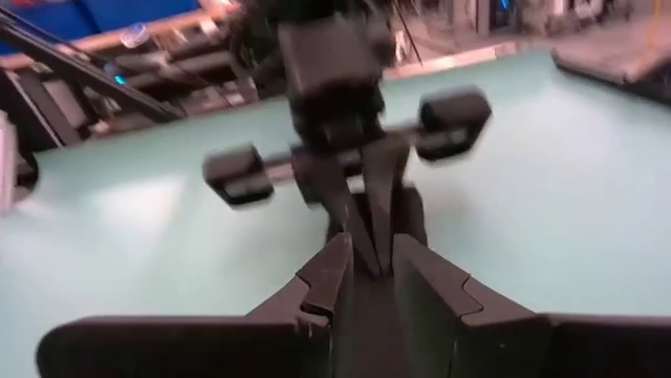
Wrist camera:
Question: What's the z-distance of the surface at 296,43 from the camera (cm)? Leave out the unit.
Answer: 19.4

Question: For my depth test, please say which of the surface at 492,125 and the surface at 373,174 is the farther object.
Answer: surface at 492,125

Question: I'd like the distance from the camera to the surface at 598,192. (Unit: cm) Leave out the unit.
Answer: 24.5

